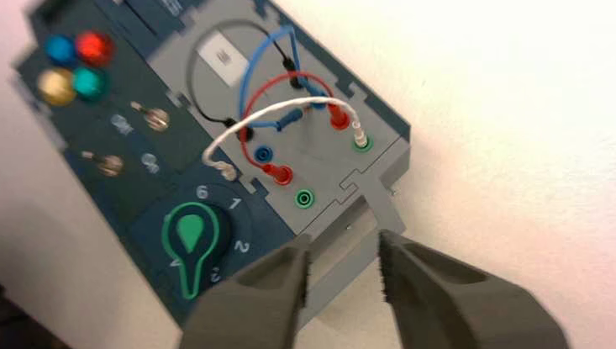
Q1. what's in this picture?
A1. A gray and dark blue panel with colored wires, toggle switches and a rotary dial sits on a pale surface, with dark gripper fingers at the bottom.

Q2. What distance is the point at <148, 84> from the camera at? In mm, please. Answer in a sentence.
A2. Measured from the camera, the point at <148, 84> is 307 millimetres away.

Q3. I'm wondering how far the point at <584, 318> is from the green knob near <192, 237>. In mm, please. Answer in a sentence.
A3. The green knob near <192, 237> and the point at <584, 318> are 303 millimetres apart.

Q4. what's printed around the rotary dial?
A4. White numbers

Q5. Less than 400 millimetres between the lens and the green knob near <192, 237>?
A5. yes

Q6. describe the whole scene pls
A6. A control panel lies at an angle on a pale surface, with colored patch wires plugged into its gray section. Its dark section holds colored round buttons or lights, two metal toggle switches and a green dial. Two blurry dark gripper fingers reach in from the bottom edge.

